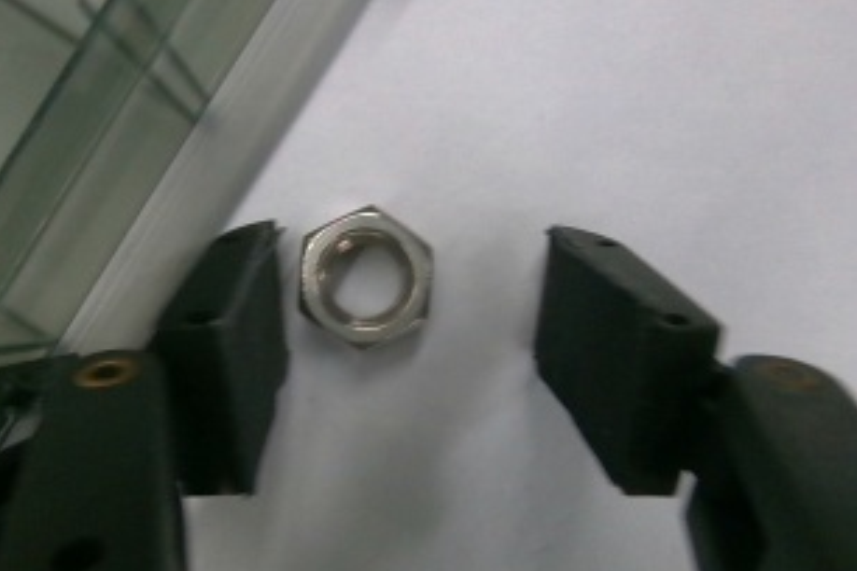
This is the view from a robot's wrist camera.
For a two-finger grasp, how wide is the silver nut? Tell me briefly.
Looks like 20 millimeters.

